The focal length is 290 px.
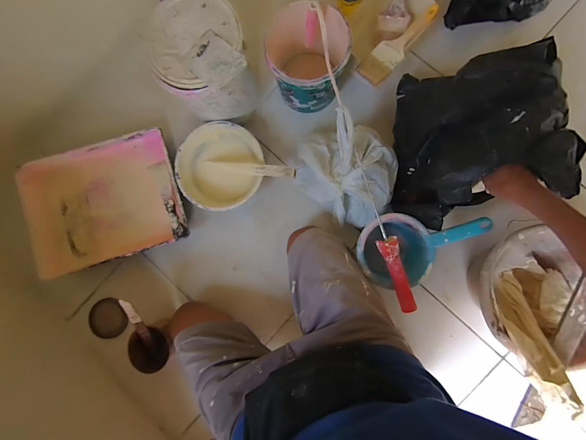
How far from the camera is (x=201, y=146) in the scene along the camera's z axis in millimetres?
680

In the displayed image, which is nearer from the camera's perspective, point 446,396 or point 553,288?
point 446,396

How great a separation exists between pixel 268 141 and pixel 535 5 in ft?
2.214

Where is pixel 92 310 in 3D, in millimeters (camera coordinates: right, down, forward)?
(-502, 226, 715)

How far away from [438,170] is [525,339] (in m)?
0.319

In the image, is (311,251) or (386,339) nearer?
(386,339)

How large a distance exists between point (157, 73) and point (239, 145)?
0.218 metres

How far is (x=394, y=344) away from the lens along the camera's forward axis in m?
0.468

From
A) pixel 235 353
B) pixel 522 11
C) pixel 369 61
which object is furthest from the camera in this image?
pixel 522 11

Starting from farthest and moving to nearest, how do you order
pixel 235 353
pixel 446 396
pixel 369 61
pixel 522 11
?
pixel 522 11 → pixel 369 61 → pixel 235 353 → pixel 446 396

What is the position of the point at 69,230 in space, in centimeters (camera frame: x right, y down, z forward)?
(-58.2, 2.7, 74.4)

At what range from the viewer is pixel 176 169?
664 mm

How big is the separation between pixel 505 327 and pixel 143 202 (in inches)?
32.39

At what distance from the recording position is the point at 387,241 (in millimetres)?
526

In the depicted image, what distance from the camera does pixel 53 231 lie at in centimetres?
71.4

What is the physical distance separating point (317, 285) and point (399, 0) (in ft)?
2.100

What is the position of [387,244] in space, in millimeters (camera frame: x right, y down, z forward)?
(171, 44, 517)

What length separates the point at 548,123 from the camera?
18.48 inches

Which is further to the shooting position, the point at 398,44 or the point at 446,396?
the point at 398,44

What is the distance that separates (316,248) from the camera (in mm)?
542

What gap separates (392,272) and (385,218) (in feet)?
0.346

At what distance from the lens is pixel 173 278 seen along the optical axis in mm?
711

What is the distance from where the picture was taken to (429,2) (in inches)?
24.31
